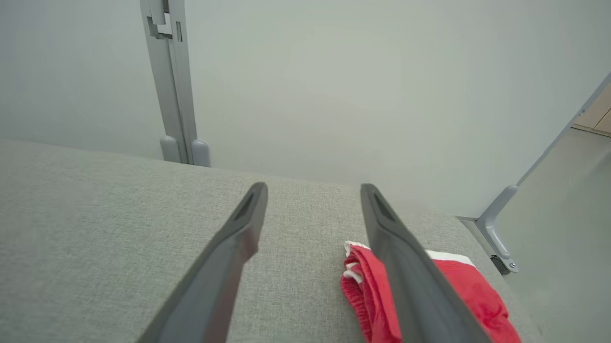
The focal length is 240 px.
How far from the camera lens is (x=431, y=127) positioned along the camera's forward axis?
597 mm

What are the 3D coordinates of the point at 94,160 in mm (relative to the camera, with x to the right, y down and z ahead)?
(-275, -13, 302)

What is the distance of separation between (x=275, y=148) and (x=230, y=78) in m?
0.20

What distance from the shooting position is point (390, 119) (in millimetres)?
583

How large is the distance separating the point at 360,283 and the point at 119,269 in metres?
0.20

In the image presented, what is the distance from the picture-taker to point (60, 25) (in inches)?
17.39

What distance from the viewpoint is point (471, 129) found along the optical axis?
23.72 inches

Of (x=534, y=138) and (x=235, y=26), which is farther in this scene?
(x=534, y=138)

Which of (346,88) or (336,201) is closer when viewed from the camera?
(336,201)

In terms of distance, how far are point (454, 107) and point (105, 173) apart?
69.3 cm

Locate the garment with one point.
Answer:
[458,281]

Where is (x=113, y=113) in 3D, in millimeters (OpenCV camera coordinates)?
(-460, -138, 558)

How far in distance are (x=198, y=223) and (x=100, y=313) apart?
103 millimetres

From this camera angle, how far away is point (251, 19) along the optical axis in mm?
451

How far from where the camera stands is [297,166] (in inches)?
26.16

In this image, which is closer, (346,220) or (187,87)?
(346,220)

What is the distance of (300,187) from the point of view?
33.7cm

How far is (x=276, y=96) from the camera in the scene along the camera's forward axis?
0.54m
